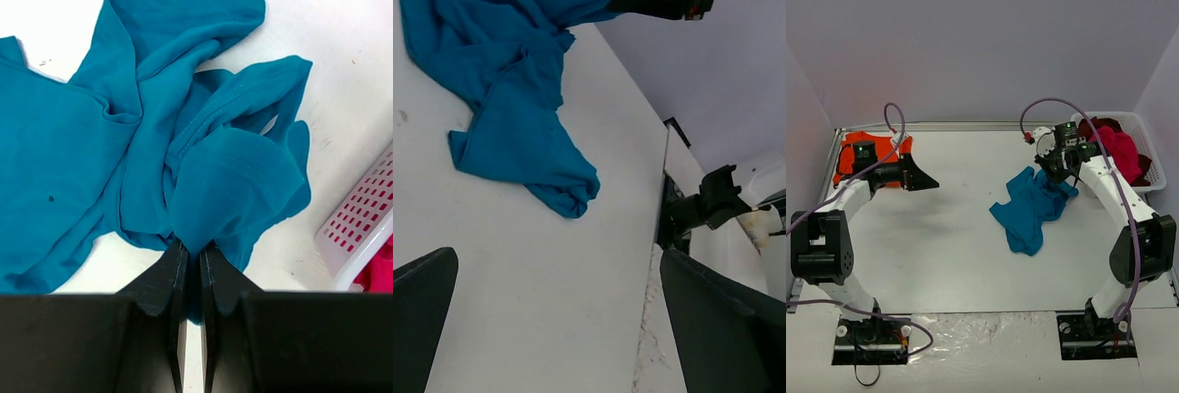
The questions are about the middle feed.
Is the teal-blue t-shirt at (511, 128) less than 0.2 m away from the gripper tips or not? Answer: no
